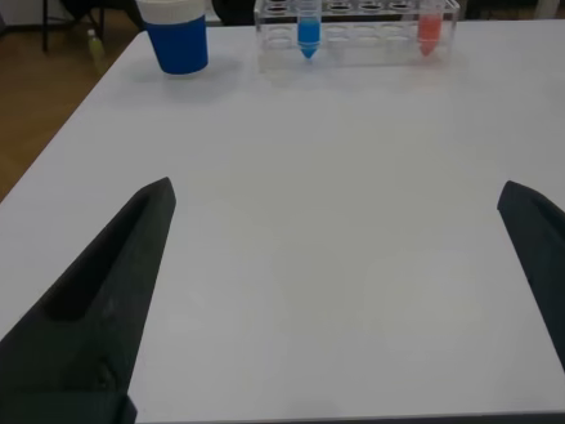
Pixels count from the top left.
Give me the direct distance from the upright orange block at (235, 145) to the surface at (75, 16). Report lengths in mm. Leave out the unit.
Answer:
not found
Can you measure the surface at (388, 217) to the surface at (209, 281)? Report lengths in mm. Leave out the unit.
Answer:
142
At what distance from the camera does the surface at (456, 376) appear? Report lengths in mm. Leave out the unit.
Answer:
223
